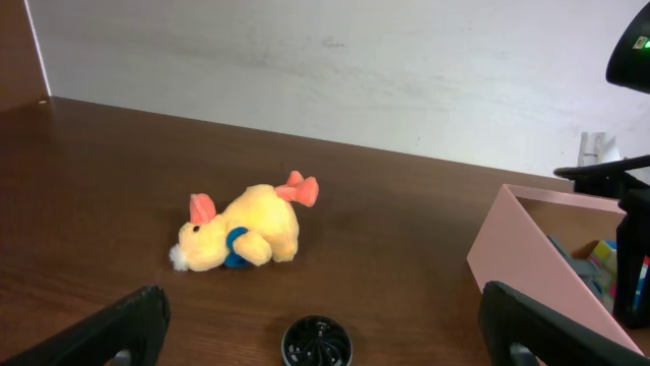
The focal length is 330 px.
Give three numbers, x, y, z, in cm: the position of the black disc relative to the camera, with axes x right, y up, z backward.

-0.7, -11.3, -23.1

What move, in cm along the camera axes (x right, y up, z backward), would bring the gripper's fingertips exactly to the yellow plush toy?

-8.0, -1.5, -19.7

